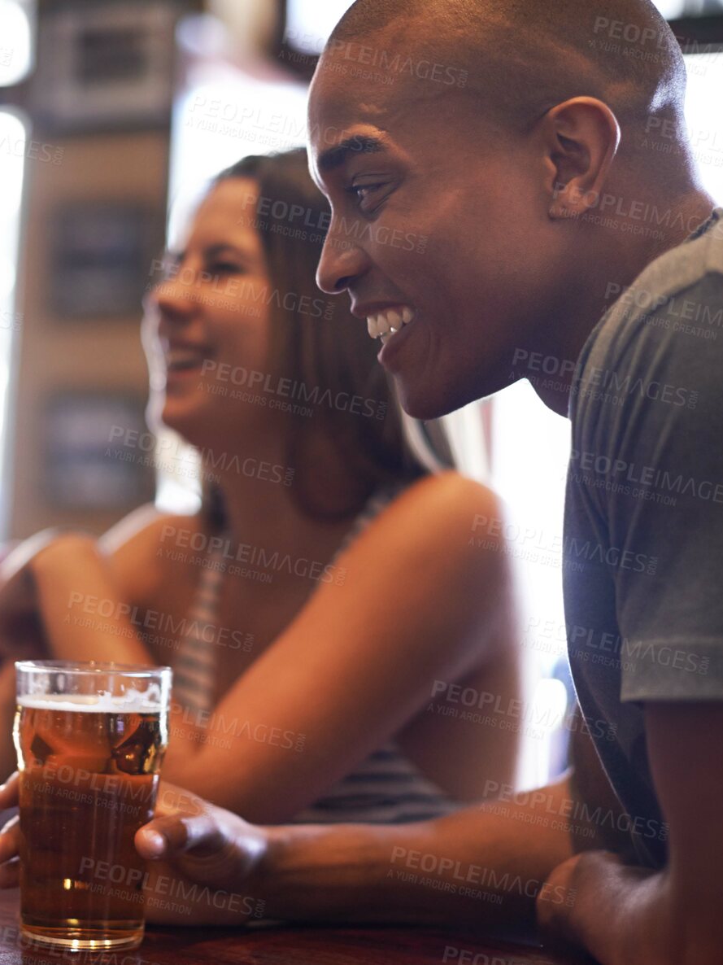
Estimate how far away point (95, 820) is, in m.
0.924
